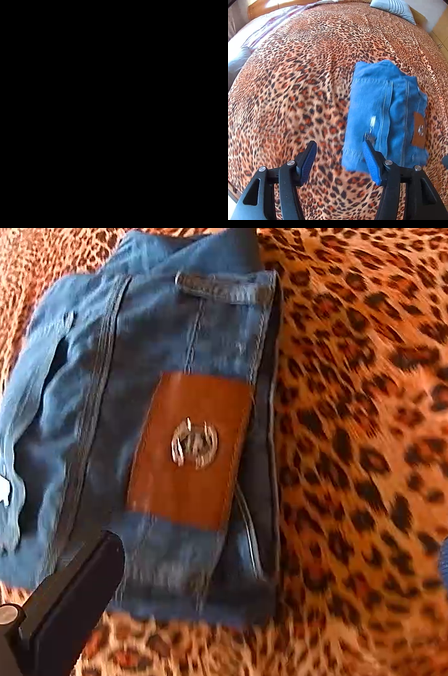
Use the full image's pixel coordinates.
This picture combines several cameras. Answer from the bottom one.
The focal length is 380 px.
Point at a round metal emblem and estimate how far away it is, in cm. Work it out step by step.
Pixel: (194, 443)
Endpoints: (189, 464), (199, 424)
Span in pixels = √((199 − 189)² + (464 − 424)²) = 41 px
True span ≈ 2.1 cm
Distance = focal length × true span ÷ span in pixels = 380 × 2.1 ÷ 41 = 19.5 cm
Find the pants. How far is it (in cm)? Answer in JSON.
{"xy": [140, 423], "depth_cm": 19.0}
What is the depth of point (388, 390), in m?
0.213
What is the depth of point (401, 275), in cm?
23.7
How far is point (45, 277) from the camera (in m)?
0.313
